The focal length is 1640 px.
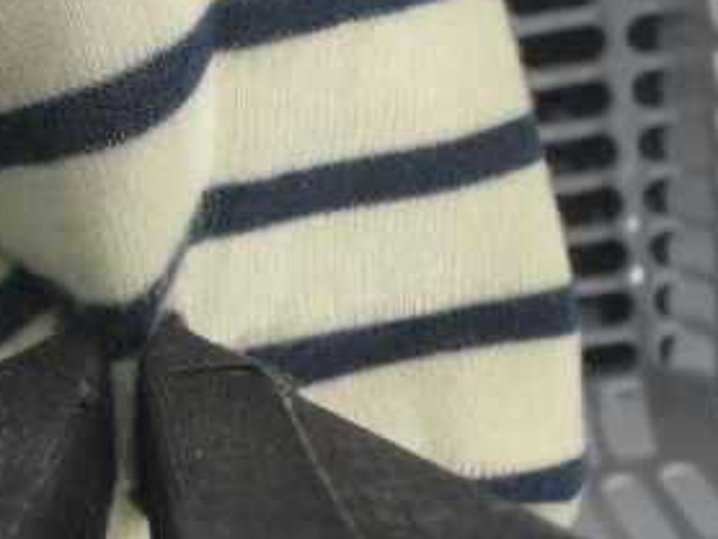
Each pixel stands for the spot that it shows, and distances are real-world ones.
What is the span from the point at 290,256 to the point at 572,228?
0.287m

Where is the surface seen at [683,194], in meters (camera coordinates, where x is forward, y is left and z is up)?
(0.449, -0.085, 0.020)

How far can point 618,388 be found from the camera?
1.549 ft

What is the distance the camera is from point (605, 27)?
0.431 m

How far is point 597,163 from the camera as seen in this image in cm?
45.0

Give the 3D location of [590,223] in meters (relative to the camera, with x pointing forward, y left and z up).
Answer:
(0.458, -0.062, 0.013)

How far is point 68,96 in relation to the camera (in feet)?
0.525

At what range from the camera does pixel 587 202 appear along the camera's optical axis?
1.499 ft

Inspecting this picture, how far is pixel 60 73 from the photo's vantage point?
0.524 ft

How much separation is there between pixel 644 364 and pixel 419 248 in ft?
0.983

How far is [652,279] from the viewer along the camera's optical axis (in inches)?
18.07

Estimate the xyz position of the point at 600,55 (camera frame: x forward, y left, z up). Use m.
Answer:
(0.435, -0.062, 0.055)

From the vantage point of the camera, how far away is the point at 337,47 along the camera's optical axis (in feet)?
0.565

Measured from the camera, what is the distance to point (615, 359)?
473 millimetres
